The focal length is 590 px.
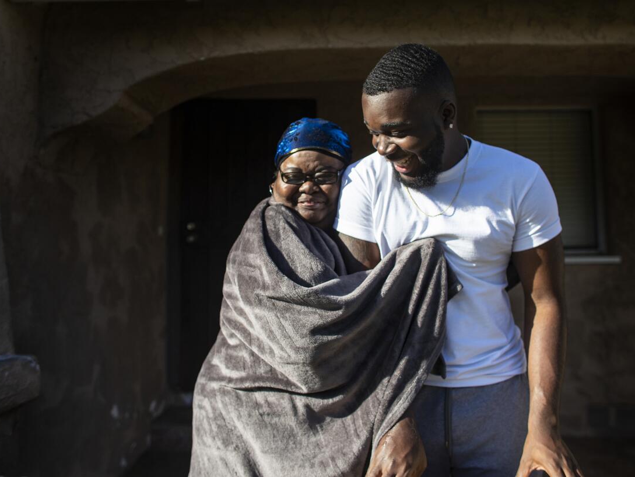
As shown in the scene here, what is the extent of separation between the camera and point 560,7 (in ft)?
10.0

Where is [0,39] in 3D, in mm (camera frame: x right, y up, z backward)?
(-1409, 885, -2625)

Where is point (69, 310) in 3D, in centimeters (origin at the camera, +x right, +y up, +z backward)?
(-138, -40, -328)

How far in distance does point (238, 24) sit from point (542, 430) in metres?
2.42

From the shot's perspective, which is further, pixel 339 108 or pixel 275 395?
pixel 339 108

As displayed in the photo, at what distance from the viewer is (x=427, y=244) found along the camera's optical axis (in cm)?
156

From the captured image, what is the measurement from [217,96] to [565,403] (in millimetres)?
3762

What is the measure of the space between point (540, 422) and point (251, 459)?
78 centimetres

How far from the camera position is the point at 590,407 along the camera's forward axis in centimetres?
478

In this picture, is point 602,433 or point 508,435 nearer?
point 508,435

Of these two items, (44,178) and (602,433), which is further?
(602,433)

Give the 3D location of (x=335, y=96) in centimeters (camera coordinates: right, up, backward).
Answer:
(15, 115, -479)

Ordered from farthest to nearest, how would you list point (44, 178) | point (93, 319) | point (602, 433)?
1. point (602, 433)
2. point (93, 319)
3. point (44, 178)

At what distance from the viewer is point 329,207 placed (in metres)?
1.76

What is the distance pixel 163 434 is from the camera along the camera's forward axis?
14.5 ft

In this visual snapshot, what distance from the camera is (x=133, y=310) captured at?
4.18 meters

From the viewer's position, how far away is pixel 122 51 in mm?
3014

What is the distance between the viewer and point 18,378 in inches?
92.5

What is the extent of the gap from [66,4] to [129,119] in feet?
2.11

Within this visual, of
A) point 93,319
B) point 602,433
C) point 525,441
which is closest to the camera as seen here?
point 525,441

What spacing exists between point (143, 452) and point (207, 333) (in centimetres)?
103

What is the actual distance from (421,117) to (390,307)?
0.50 meters

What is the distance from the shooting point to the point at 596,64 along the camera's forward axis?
132 inches
